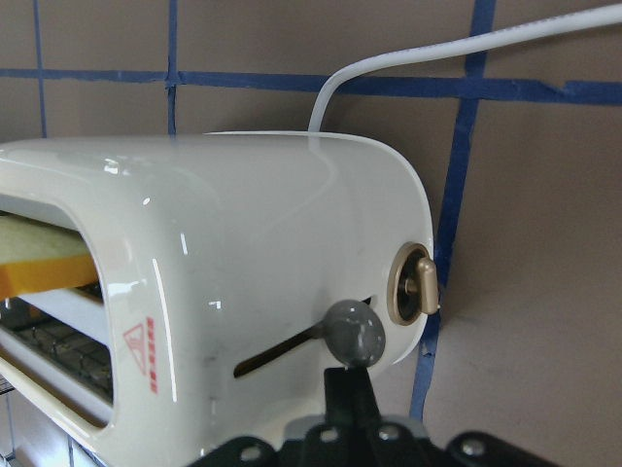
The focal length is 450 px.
The point at (82, 253) and the point at (183, 355) differ in depth, and the closer of them is the point at (183, 355).
Along the camera's viewing axis, the point at (442, 260) is twenty-four centimetres out.
Of the point at (320, 301) and the point at (48, 432), the one nearer the lens is the point at (320, 301).
The estimated depth of the point at (154, 302) from the camera is thirteen centimetres.
